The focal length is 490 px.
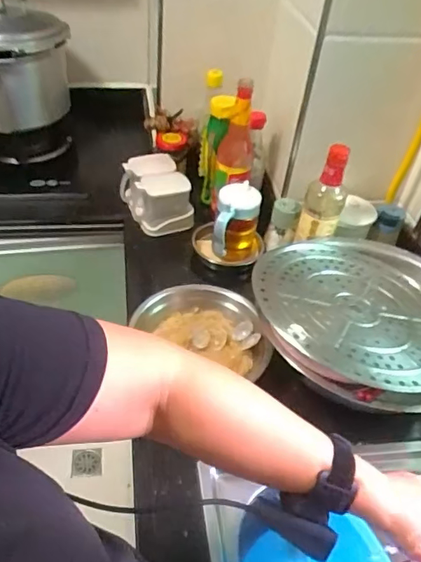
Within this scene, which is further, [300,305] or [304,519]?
[300,305]

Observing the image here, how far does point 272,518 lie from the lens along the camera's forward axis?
0.43 m

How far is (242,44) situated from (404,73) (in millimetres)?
354

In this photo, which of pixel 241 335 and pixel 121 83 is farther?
pixel 121 83

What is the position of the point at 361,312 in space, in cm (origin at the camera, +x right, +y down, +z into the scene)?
(22.2, 4.6, 73.6)

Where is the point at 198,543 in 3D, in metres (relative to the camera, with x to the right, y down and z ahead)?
(-0.015, 0.314, 0.575)

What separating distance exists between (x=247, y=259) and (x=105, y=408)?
67.3 centimetres

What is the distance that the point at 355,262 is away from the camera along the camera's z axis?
84.5 cm

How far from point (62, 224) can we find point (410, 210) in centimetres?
70.7

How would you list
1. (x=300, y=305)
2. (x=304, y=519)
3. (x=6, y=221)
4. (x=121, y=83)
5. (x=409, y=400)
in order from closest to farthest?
1. (x=304, y=519)
2. (x=409, y=400)
3. (x=300, y=305)
4. (x=6, y=221)
5. (x=121, y=83)

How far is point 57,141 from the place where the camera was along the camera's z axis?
1.24 metres

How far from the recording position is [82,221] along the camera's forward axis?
3.376 ft

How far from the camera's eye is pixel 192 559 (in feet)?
1.86

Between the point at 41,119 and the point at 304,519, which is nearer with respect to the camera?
the point at 304,519

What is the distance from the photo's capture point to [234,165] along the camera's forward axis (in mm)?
967

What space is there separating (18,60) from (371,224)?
29.89 inches

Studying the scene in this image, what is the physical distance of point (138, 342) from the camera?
36.6 centimetres

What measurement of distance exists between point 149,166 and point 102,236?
0.594ft

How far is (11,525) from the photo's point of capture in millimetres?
218

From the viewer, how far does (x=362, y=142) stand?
0.96 metres

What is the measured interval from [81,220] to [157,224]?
16.9cm

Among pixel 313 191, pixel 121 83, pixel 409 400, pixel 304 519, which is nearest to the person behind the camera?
pixel 304 519

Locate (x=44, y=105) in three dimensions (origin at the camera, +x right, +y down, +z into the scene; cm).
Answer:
(-36.3, -38.1, 105.6)
